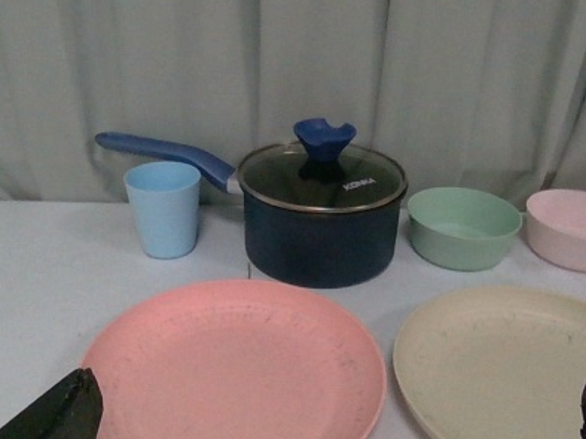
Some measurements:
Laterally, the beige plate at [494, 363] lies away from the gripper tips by seventeen centimetres right.
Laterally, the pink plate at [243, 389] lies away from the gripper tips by three centimetres left.
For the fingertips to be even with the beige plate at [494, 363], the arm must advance twenty-nine centimetres.
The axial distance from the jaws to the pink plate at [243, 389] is twenty-six centimetres.
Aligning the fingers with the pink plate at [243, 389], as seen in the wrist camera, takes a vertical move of twenty-five centimetres down.
